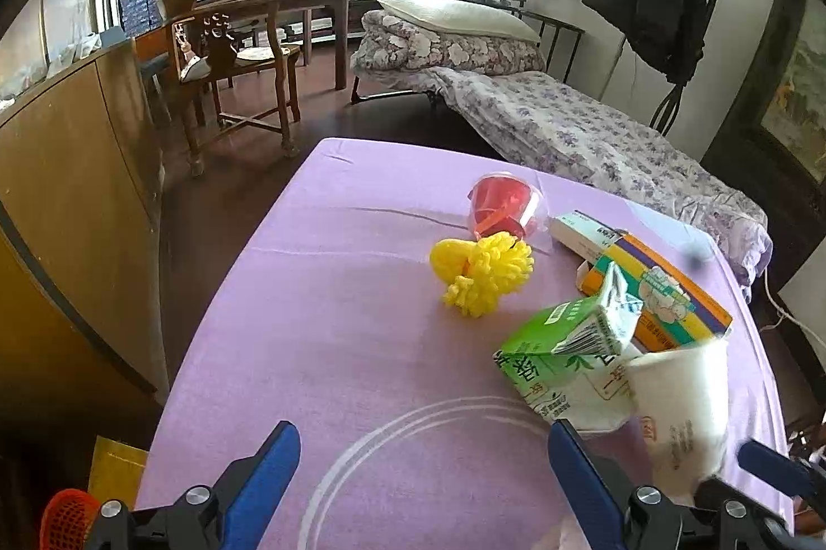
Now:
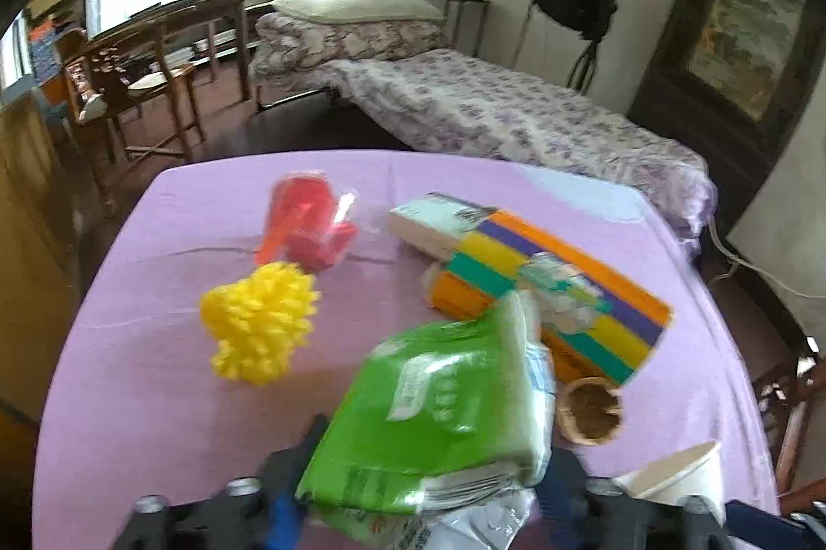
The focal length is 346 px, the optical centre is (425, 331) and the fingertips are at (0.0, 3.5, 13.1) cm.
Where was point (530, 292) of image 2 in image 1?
[648, 290]
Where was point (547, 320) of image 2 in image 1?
[654, 312]
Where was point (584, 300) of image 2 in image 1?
[681, 301]
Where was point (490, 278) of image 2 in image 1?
[624, 277]
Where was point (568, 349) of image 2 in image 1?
[664, 334]
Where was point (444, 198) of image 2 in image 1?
[586, 217]
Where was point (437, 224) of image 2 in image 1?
[587, 235]
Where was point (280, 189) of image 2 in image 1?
[490, 182]
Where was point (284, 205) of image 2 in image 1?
[495, 195]
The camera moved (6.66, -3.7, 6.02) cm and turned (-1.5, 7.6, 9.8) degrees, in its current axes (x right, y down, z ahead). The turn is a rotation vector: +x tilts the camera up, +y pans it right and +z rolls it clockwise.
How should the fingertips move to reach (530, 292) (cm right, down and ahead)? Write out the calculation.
Match in image 1: (648, 290)
Lens distortion: too large to triangulate
Depth ≈ 14.7 cm
Right of the camera ≈ 4.7 cm
Down from the camera ≈ -1.8 cm
From the fingertips = (right, down, depth) − fingertips = (4.7, -1.8, 14.7) − (0.0, 3.5, 13.1) = (4.7, -5.3, 1.6) cm
If I closed now, would that point be between the fingertips? no
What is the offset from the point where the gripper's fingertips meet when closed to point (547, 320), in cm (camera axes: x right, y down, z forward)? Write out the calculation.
Match in image 1: (654, 312)
Lens distortion: too large to triangulate
Depth ≈ 14.8 cm
Right of the camera ≈ 5.5 cm
Down from the camera ≈ -0.5 cm
From the fingertips = (right, down, depth) − fingertips = (5.5, -0.5, 14.8) − (0.0, 3.5, 13.1) = (5.5, -4.0, 1.7) cm
If I closed now, would that point be between the fingertips? no
